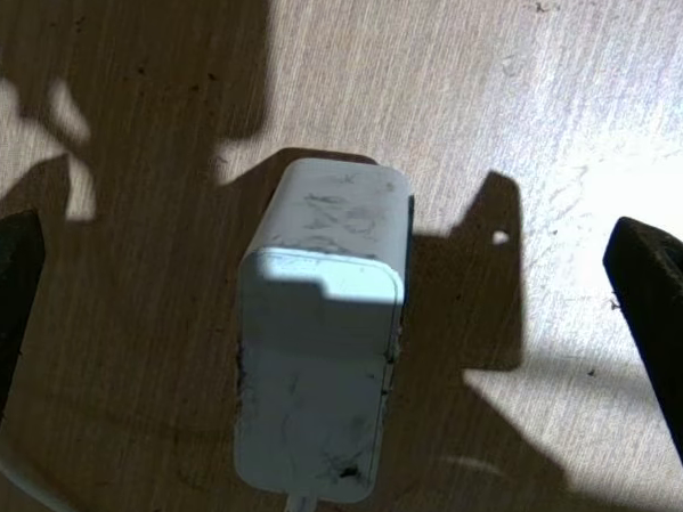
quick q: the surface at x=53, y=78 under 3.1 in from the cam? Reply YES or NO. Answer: NO
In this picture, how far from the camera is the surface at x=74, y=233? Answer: 19.7 cm
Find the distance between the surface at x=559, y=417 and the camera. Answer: 17.8 cm
